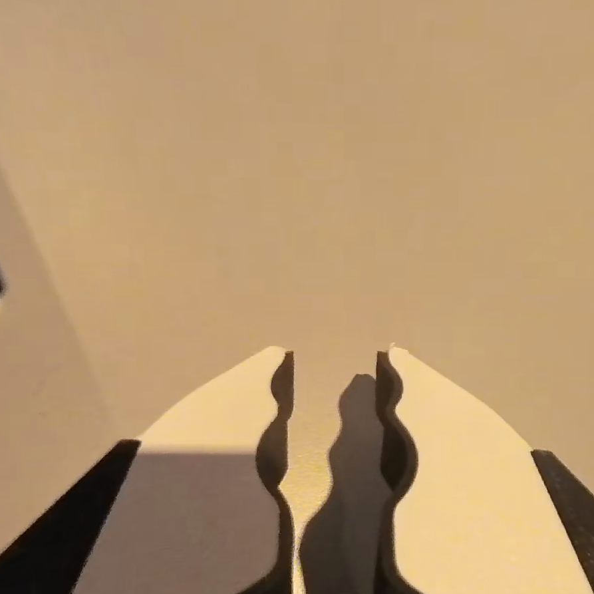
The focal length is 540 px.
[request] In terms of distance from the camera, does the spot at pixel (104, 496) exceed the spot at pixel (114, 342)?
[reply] no
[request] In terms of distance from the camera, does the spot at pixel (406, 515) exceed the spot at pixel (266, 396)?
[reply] no
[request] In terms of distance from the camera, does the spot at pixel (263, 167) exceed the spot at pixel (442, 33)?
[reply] no
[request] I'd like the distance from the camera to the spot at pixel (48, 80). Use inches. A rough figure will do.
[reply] 8 inches
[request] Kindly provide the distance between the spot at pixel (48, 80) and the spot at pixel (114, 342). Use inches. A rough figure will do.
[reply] 4 inches
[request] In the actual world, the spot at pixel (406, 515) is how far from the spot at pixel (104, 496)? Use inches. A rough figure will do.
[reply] 2 inches
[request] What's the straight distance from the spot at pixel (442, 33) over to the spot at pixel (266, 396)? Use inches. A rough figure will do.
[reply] 8 inches
